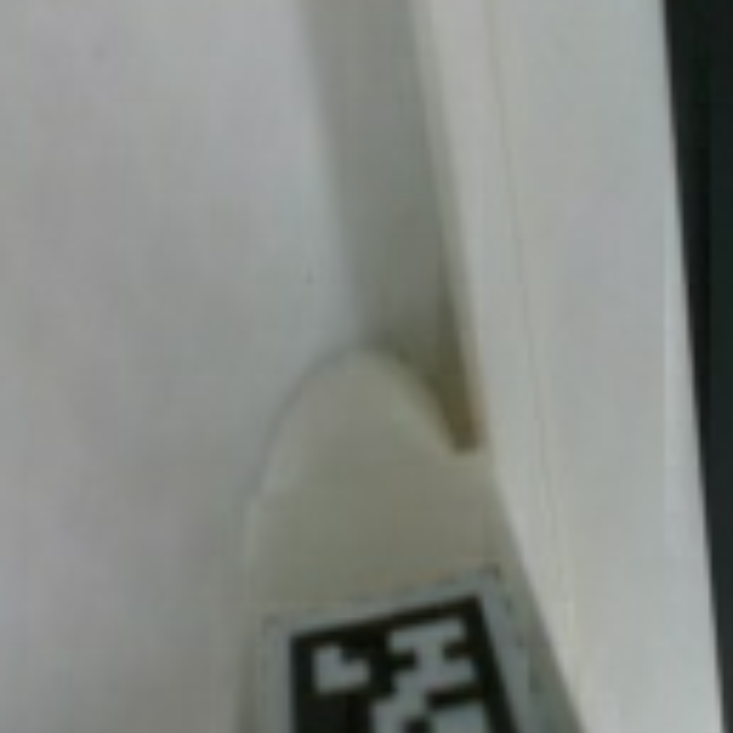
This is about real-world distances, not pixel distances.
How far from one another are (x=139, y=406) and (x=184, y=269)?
0.01 meters

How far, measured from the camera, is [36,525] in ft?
0.45

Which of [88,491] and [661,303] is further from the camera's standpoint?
[88,491]

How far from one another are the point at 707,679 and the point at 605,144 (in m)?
0.05

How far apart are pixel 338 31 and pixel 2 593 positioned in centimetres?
7.0

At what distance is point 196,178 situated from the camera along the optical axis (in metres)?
0.13

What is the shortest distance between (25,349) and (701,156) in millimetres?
105

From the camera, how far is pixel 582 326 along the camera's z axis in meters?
0.11

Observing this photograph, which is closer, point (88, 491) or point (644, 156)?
point (644, 156)

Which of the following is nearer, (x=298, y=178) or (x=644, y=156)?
(x=644, y=156)

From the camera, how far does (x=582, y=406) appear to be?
4.54 inches

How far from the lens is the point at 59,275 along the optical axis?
13.2 centimetres

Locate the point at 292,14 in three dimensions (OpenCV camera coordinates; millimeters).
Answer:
(-10, -28, 129)

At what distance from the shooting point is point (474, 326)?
0.11 metres

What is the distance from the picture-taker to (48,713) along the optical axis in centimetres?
14.3

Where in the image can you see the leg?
(406,713)

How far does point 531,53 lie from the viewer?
107 mm

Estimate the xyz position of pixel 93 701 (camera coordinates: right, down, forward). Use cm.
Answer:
(-4.4, 3.0, 14.4)
